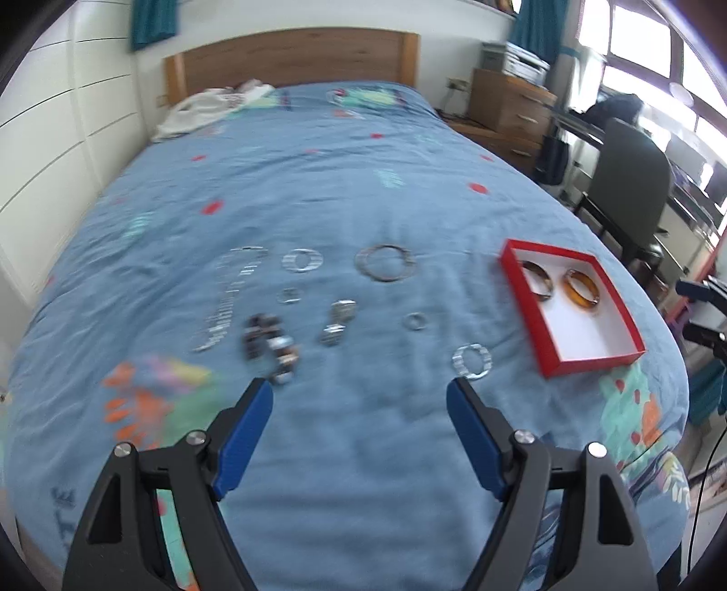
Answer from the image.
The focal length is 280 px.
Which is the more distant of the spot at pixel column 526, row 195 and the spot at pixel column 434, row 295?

spot at pixel column 526, row 195

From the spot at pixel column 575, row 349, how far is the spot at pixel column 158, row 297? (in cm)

55.7

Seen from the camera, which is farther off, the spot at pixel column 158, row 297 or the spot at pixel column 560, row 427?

spot at pixel column 158, row 297

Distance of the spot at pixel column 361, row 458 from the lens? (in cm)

21.3

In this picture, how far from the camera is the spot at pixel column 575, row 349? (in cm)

28.5

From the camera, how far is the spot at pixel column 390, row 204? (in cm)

45.1

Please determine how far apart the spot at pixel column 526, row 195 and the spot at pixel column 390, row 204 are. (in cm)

38.3

